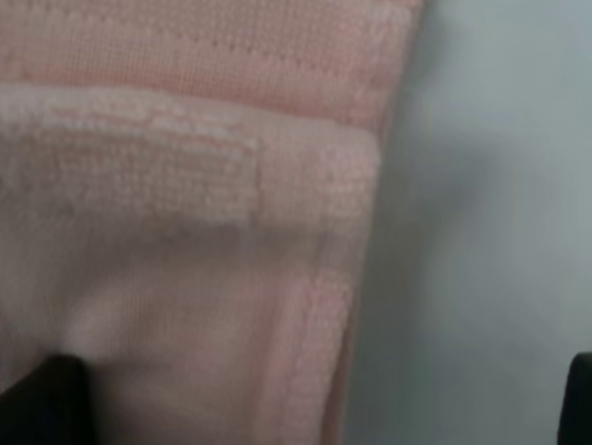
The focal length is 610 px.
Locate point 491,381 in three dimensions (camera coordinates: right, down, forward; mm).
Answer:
(46, 37, 145)

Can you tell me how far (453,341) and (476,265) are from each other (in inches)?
0.74

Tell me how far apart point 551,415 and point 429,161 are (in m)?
0.07

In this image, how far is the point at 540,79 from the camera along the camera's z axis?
12.4cm

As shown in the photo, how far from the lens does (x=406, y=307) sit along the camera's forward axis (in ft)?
0.46

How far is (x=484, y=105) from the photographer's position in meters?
0.13

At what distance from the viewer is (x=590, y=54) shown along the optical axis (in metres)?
0.12

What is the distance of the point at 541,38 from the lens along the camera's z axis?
12.2 centimetres

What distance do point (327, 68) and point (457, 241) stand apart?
4.7 cm

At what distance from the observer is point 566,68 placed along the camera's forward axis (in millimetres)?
124

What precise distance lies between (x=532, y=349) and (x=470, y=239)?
32 mm

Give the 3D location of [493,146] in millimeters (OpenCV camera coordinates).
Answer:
(41, -16, 129)

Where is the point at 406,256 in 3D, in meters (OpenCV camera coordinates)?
(0.024, 0.008, 0.136)

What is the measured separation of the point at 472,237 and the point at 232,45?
0.07 metres

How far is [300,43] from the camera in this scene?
12.0cm

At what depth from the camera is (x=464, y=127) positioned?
0.13 m

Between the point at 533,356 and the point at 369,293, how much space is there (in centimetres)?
4.2

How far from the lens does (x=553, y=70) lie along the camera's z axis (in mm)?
124
